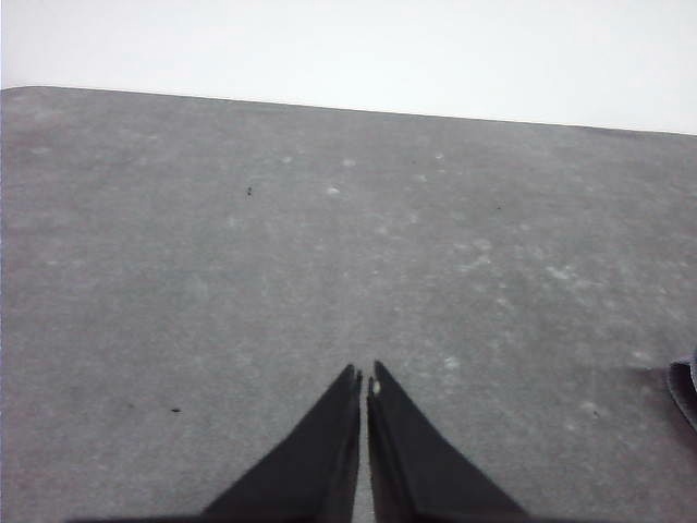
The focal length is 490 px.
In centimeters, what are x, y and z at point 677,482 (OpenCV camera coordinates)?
(15.2, 10.7, 23.9)

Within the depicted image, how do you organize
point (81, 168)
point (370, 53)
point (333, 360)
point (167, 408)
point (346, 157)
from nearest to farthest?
point (167, 408), point (333, 360), point (81, 168), point (346, 157), point (370, 53)

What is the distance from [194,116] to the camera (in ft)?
2.034

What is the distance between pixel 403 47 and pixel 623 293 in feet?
1.449

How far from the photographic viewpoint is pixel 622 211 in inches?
19.52

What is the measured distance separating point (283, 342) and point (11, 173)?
333 mm

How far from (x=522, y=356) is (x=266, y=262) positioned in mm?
190

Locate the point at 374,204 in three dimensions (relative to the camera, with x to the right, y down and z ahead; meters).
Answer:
(0.011, -0.053, 0.462)

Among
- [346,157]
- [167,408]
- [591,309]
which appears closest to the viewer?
[167,408]

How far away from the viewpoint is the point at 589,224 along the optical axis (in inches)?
18.31

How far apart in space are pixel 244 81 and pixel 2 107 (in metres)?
0.287

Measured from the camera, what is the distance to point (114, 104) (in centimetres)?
63.0

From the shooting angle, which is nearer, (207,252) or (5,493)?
(5,493)

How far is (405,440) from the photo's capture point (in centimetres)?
8.8

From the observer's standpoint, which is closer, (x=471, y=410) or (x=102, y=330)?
(x=471, y=410)

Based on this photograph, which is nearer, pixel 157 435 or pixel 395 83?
pixel 157 435

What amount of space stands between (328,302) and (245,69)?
457 millimetres

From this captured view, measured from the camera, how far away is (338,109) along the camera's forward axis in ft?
2.302

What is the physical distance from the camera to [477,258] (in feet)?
1.305

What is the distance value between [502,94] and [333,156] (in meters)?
0.294

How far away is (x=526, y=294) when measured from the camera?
0.361 metres

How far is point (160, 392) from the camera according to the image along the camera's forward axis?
25.8 cm

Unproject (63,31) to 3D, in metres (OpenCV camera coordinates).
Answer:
(-0.378, -0.291, 0.627)
